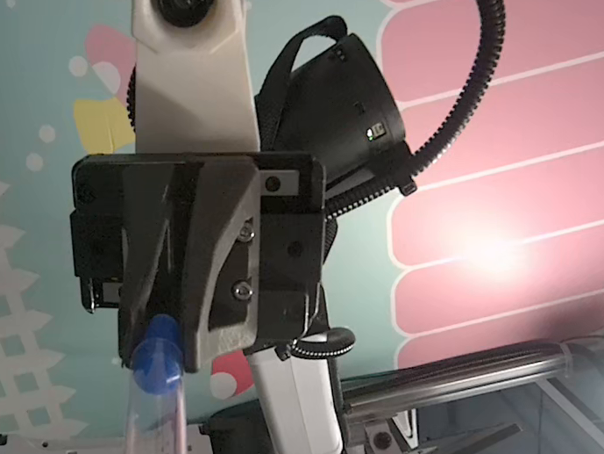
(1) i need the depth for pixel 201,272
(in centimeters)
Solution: 20.6 cm
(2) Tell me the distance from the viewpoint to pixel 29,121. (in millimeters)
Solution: 653 mm
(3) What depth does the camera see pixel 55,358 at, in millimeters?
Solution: 765 mm
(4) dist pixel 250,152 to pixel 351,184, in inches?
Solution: 3.6 in
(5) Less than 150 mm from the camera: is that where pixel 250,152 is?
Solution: no
